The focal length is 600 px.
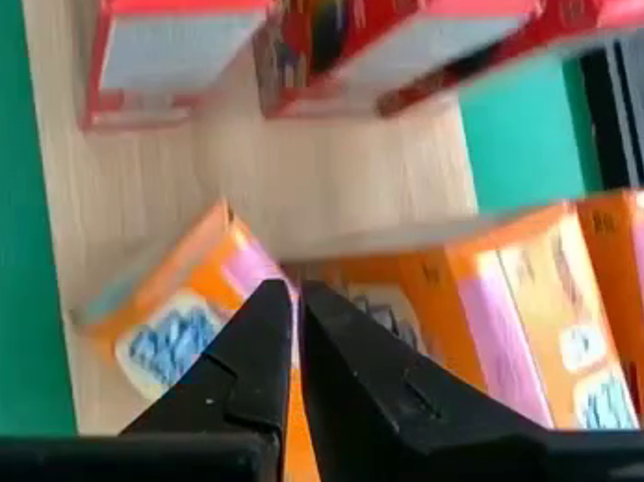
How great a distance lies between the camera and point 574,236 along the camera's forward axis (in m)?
0.162

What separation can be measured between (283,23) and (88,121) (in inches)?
3.24

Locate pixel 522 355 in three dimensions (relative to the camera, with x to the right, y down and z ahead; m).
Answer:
(0.047, 0.027, 0.152)

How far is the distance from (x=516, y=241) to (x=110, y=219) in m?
0.152

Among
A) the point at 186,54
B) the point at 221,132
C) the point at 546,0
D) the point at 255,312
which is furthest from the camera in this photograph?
the point at 221,132

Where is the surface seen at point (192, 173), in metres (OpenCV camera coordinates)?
(-0.054, -0.028, 0.247)

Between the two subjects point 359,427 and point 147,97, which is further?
point 147,97

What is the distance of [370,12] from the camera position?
17.4 cm

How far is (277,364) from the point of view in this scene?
0.074 meters

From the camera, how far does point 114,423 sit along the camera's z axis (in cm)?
22.8

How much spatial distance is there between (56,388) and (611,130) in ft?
1.137

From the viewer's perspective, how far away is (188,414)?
0.199 feet

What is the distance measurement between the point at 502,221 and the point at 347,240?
0.091m

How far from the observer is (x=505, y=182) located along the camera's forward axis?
14.45 inches

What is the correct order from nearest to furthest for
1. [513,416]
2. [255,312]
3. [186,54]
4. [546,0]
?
[513,416]
[255,312]
[186,54]
[546,0]

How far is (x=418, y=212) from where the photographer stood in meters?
0.289

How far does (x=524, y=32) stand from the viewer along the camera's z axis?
0.653 ft

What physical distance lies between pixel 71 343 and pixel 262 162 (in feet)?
0.352

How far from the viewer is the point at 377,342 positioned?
8.2cm

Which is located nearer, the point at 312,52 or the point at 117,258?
the point at 312,52

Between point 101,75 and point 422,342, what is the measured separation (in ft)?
0.375

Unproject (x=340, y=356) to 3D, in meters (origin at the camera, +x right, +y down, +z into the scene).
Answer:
(0.002, 0.015, 0.078)

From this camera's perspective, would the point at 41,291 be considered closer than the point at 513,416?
No
